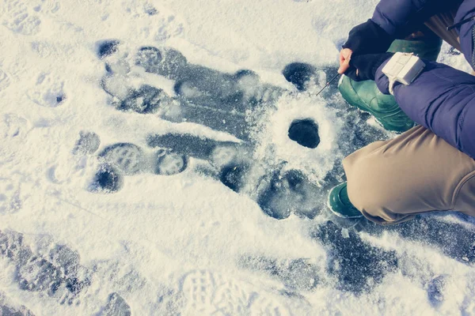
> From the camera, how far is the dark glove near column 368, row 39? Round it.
1.2 m
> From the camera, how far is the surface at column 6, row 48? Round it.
1.6 m
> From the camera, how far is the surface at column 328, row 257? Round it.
1.4 m
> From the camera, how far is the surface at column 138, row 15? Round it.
1.6 m
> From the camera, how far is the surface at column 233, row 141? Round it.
1.5 m
